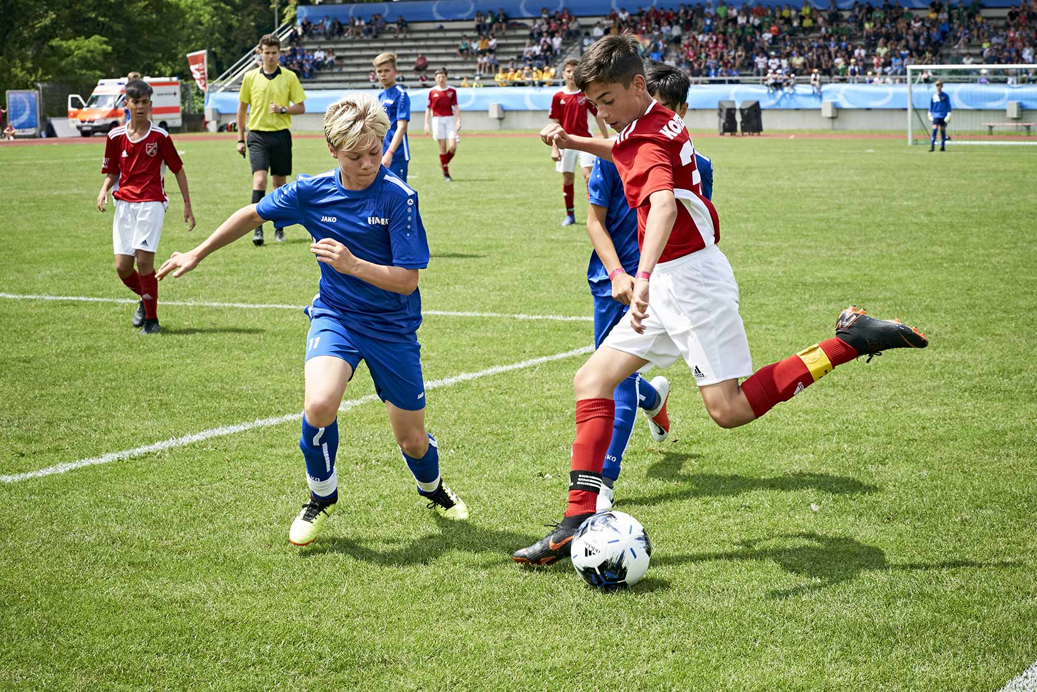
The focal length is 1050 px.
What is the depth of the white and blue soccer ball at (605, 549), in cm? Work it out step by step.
Endpoints: (570, 549), (651, 549)
Actual size ≈ 30.8 cm
Size in the image = 651 − 570 = 81 px
Depth = focal length × actual size ÷ size in the image = 1050 × 30.8 ÷ 81 = 399.3 cm
